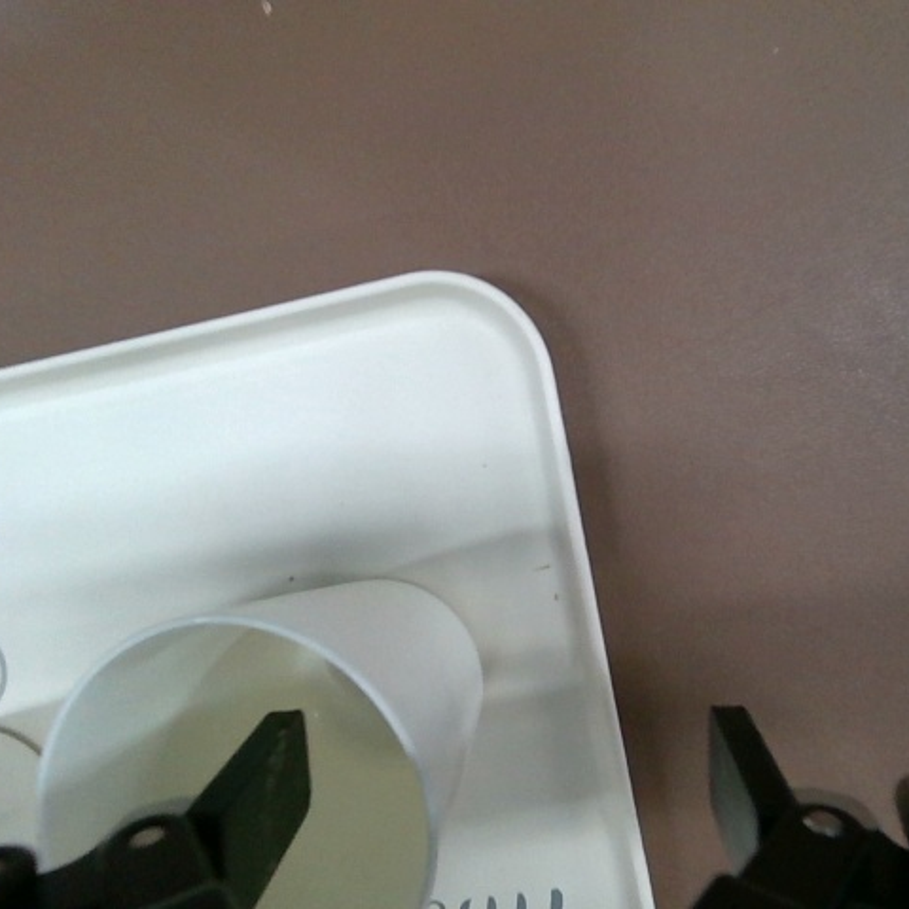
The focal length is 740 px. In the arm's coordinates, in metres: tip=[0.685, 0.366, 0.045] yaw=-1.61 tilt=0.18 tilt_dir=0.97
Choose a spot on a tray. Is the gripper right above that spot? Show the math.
Tray: pixel (324, 438)
Going straight down, the gripper lands at: (538, 667)
Offset right in the image ≈ -0.061 m
Offset up in the image ≈ 0.066 m
Image right, in the arm's axes = (cos(yaw), sin(yaw)) = (cos(-1.61), sin(-1.61)) = (-0.039, -0.999)
Image up, in the arm's axes = (-sin(yaw), cos(yaw)) = (0.999, -0.039)
Move = offset right × image right + offset up × image up = -0.061 × (-0.039, -0.999) + 0.066 × (0.999, -0.039) = (0.068, 0.058) m
New position = tip + move = (0.685, 0.366) + (0.068, 0.058) = (0.753, 0.424) m
Distance to move = √(0.068² + 0.058²) = 0.089 m
Lined up (within 0.02 m)? 0.089 ≥ 0.02, so no
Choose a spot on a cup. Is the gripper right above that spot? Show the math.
Cup: pixel (173, 711)
Going straight down, the gripper lands at: (538, 667)
Offset right in the image ≈ -0.077 m
Offset up in the image ≈ 0.003 m
Image right, in the arm's axes = (cos(yaw), sin(yaw)) = (cos(-1.61), sin(-1.61)) = (-0.039, -0.999)
Image up, in the arm's axes = (-sin(yaw), cos(yaw)) = (0.999, -0.039)
Move = offset right × image right + offset up × image up = -0.077 × (-0.039, -0.999) + 0.003 × (0.999, -0.039) = (0.006, 0.077) m
New position = tip + move = (0.685, 0.366) + (0.006, 0.077) = (0.691, 0.443) m
Distance to move = √(0.006² + 0.077²) = 0.077 m
Lined up (within 0.02 m)? 0.077 ≥ 0.02, so no
